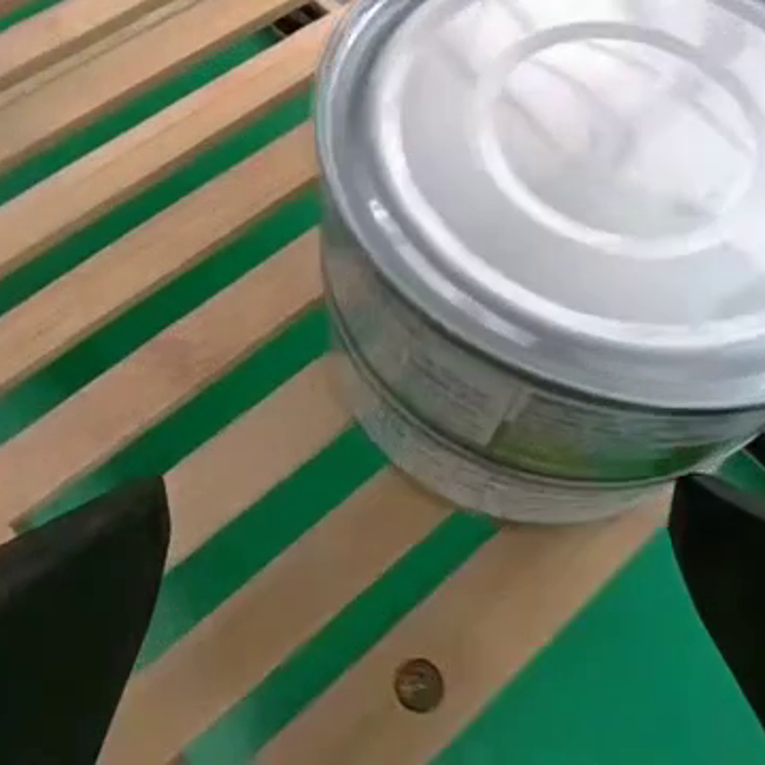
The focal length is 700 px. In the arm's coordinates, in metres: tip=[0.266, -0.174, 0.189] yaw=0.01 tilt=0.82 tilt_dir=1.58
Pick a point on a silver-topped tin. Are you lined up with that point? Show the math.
Silver-topped tin: at (627, 234)
Spot straight below the gripper: (409, 550)
Error right in the image: about 0.026 m
Error up in the image: about 0.028 m
Image right, in the arm's axes = (cos(yaw), sin(yaw)) = (cos(0.01), sin(0.01)) = (1.000, 0.010)
Image up, in the arm's axes = (-sin(yaw), cos(yaw)) = (-0.010, 1.000)
Move = error right * image right + error up * image up = 0.026 * (1.000, 0.010) + 0.028 * (-0.010, 1.000) = (0.026, 0.028) m
Target = tip + move = (0.266, -0.174) + (0.026, 0.028) = (0.292, -0.146) m
Distance to move = sqrt(0.026^2 + 0.028^2) = 0.038 m
Lined up (within 0.02 m)? 0.038 >= 0.02, so no
